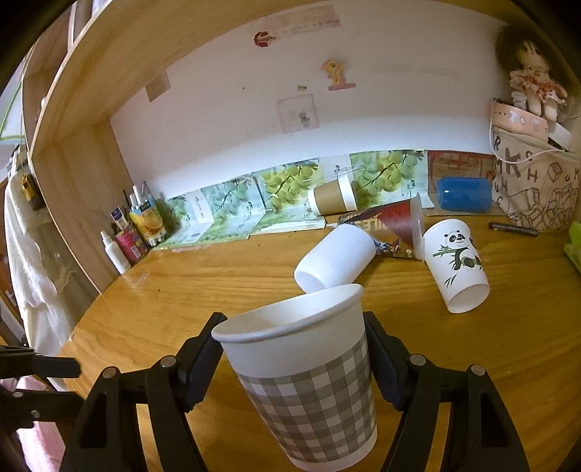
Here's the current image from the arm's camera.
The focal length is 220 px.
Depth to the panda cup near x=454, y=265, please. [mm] ~175 millimeters.
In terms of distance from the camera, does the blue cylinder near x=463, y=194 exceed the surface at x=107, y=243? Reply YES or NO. NO.
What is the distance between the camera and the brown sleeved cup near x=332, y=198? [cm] ~38.0 centimeters.
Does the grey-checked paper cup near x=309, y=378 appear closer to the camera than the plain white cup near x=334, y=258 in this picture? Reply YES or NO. YES.
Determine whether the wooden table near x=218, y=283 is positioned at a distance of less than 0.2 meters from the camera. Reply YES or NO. NO.
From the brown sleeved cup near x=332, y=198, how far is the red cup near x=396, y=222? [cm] ~16.6 centimeters.
